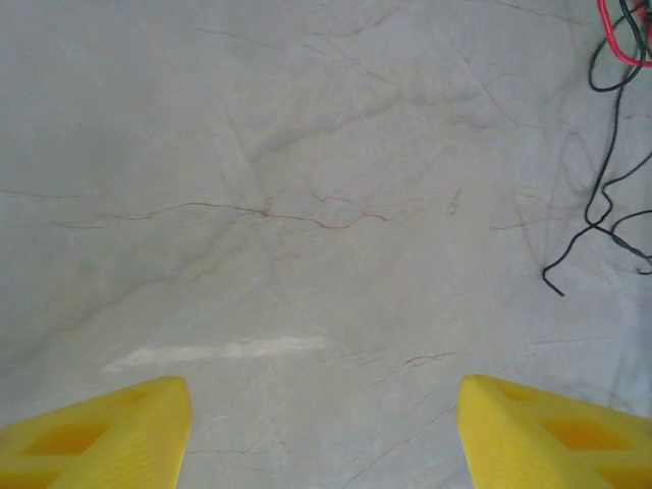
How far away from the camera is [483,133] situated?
0.580 ft

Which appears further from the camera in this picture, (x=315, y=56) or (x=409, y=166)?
(x=409, y=166)

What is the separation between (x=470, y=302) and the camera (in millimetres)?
192

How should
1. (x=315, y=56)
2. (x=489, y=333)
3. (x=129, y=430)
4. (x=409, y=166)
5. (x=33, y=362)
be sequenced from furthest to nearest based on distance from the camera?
(x=489, y=333) > (x=409, y=166) > (x=315, y=56) > (x=33, y=362) > (x=129, y=430)

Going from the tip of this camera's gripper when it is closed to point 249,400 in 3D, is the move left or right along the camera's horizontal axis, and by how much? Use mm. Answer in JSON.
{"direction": "left", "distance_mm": 25}

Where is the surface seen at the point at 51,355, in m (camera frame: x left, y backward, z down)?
(0.071, -0.105, 0.029)

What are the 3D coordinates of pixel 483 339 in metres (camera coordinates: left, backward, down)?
(-0.083, -0.202, 0.048)

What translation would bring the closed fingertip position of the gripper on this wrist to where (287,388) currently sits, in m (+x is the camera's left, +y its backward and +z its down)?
(0.013, -0.053, 0.017)

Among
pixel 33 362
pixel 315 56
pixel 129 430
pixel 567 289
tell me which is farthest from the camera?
pixel 567 289

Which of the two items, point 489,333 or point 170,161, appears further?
point 489,333

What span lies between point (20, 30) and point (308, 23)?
0.077 m

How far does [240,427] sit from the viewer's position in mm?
139

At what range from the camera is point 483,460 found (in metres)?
0.081

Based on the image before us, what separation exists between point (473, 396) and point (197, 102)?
0.340 ft

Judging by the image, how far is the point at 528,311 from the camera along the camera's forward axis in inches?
8.63

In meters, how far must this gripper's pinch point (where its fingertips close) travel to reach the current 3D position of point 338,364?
0.065

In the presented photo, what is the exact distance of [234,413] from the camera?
136 millimetres

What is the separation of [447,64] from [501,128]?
0.144 ft

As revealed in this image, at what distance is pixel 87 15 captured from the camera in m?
0.097

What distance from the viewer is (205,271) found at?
12.3 cm

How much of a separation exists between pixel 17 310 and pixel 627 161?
31.6 cm

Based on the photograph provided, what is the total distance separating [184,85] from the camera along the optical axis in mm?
111

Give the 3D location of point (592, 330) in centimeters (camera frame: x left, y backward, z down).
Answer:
(-18.1, -26.3, 5.6)

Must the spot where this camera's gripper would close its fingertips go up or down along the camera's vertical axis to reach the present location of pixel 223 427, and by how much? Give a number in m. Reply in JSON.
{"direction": "down", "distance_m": 0.026}

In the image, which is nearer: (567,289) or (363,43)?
(363,43)
